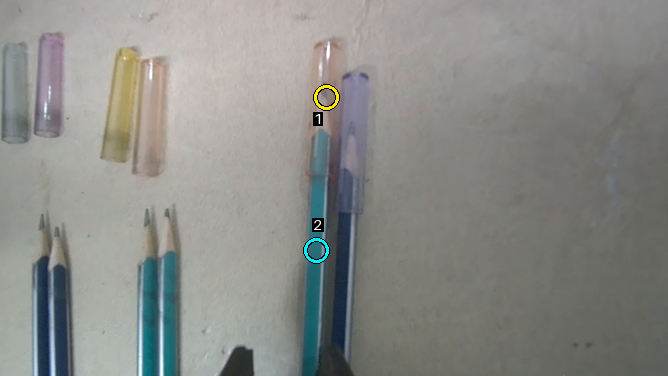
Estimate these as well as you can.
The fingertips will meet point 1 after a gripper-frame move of 1.5 centimetres to the right, 5.9 centimetres up and 6.6 centimetres forward.
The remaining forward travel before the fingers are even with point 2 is 3.3 centimetres.
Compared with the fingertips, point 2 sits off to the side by 1.0 centimetres to the right.
